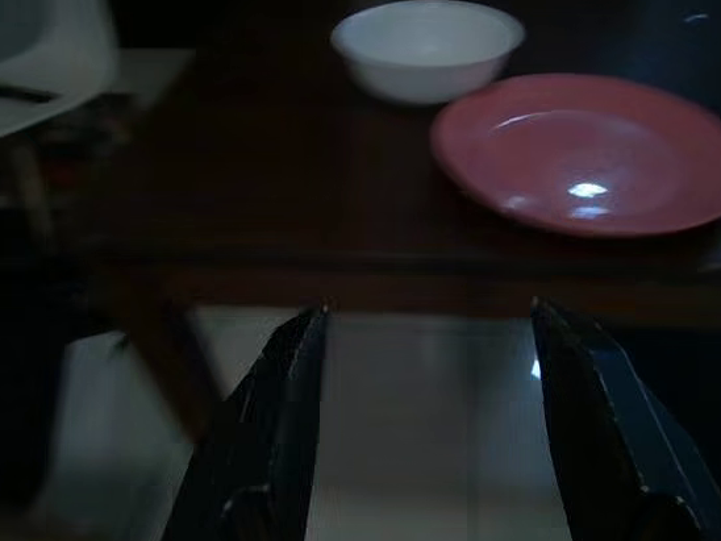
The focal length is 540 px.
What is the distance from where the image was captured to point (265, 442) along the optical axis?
7.3cm

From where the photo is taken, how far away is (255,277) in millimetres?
310

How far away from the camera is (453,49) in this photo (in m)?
0.449

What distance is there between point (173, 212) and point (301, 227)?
0.086 m

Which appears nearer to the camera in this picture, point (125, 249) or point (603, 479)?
point (603, 479)

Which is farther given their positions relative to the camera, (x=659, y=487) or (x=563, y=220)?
(x=563, y=220)

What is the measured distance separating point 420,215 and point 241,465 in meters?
0.254

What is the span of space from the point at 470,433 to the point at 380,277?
0.720 m

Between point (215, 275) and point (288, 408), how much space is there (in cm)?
24.9

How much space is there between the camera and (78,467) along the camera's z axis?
93.8cm

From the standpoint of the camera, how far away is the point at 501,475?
0.880 m

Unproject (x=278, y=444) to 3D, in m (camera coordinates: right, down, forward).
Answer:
(-0.011, 0.023, 0.074)

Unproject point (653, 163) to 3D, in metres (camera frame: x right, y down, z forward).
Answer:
(0.185, -0.068, 0.331)

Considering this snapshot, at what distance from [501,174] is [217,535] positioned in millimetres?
305

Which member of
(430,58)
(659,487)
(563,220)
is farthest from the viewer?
(430,58)

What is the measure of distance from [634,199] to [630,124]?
0.083 meters

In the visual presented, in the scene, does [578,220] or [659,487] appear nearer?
[659,487]

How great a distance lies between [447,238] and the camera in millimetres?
297

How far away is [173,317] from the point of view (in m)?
0.351

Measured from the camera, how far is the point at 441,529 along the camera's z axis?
0.842 m

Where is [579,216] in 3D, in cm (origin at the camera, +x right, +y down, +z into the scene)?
(12.3, -3.1, 29.6)

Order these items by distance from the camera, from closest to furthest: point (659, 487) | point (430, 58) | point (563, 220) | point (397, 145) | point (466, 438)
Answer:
1. point (659, 487)
2. point (563, 220)
3. point (397, 145)
4. point (430, 58)
5. point (466, 438)

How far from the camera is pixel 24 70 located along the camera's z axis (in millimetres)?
774
